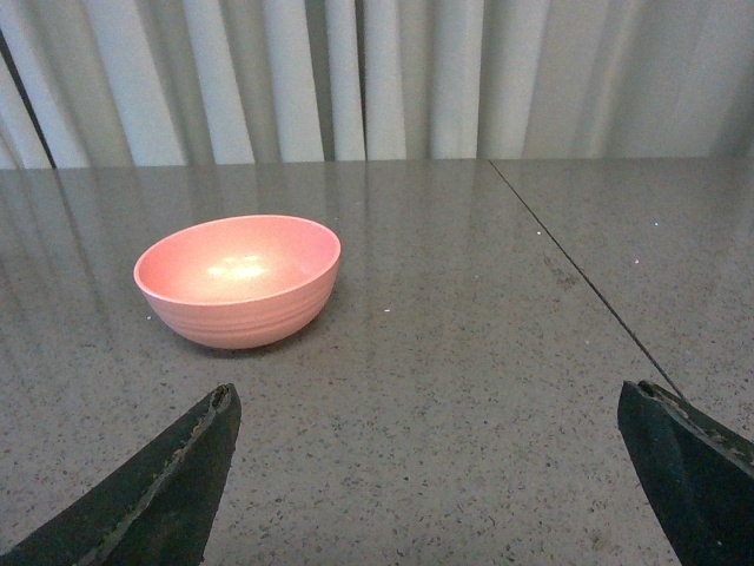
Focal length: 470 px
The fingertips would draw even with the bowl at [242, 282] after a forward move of 25.3 cm.
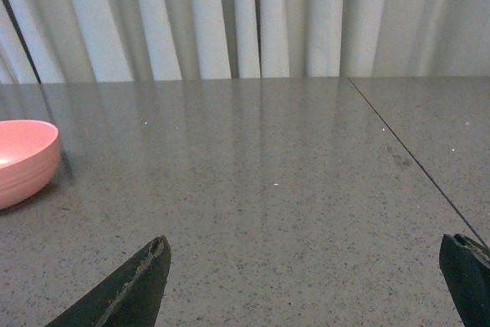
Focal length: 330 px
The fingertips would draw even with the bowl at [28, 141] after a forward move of 26.3 cm.
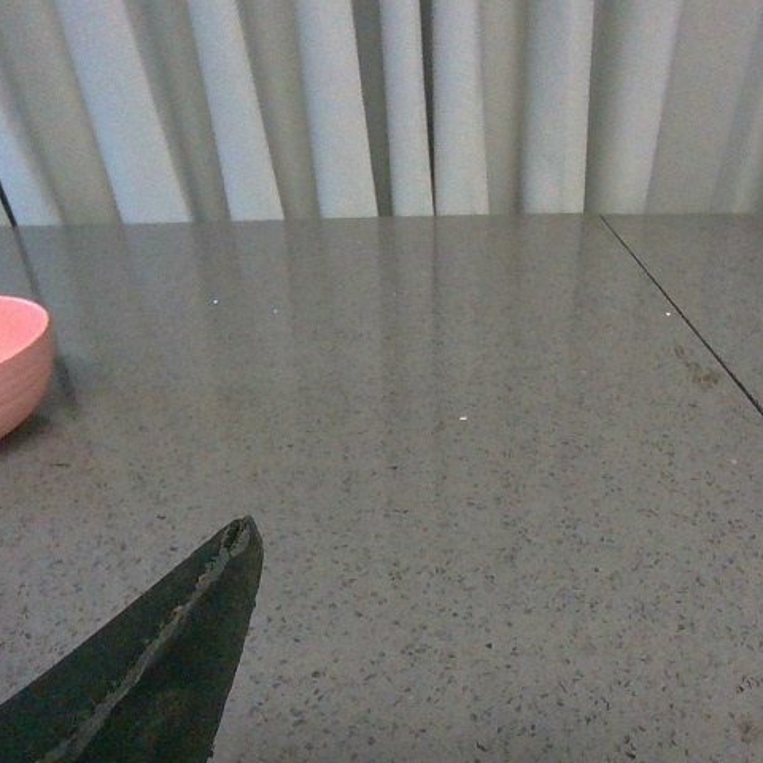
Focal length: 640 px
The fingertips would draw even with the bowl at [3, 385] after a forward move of 19.0 cm.
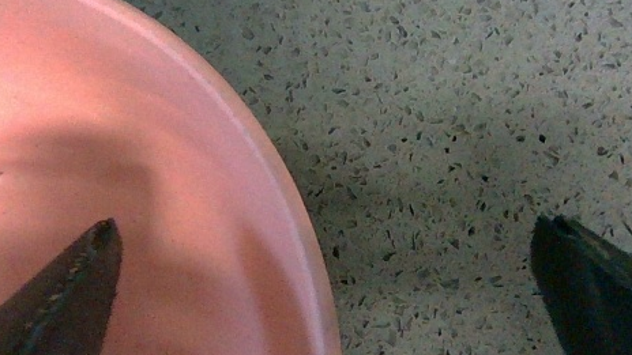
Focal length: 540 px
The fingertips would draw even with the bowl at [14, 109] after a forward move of 3.3 cm.
